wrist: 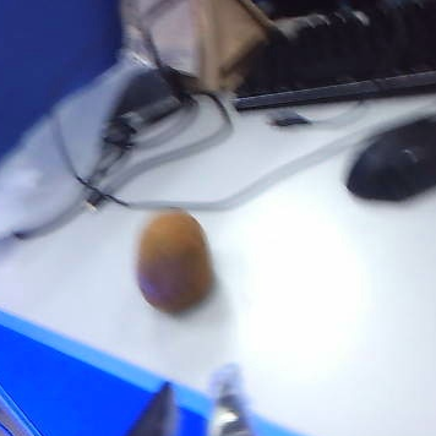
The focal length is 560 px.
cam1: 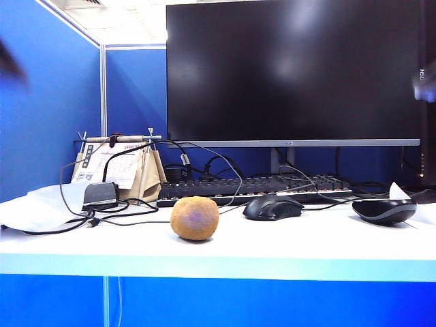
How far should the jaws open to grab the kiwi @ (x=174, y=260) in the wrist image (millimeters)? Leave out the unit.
50
